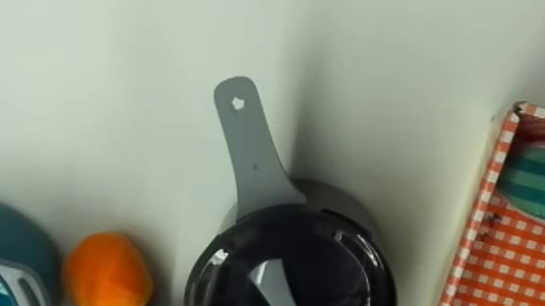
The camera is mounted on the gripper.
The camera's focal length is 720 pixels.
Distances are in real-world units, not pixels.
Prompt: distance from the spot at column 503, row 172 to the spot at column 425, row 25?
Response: The distance is about 4.0 inches.

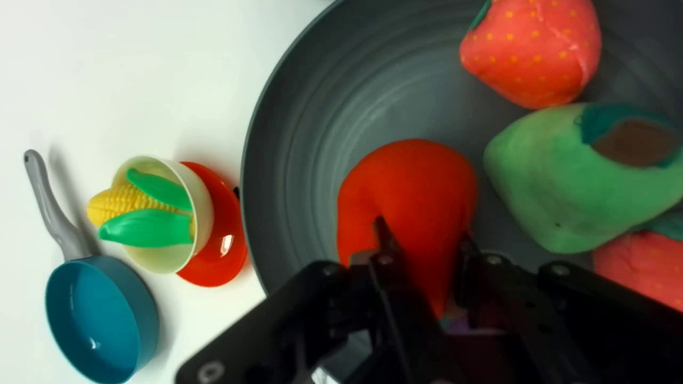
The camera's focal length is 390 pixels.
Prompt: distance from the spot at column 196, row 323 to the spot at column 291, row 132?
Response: The distance is about 7.7 inches.

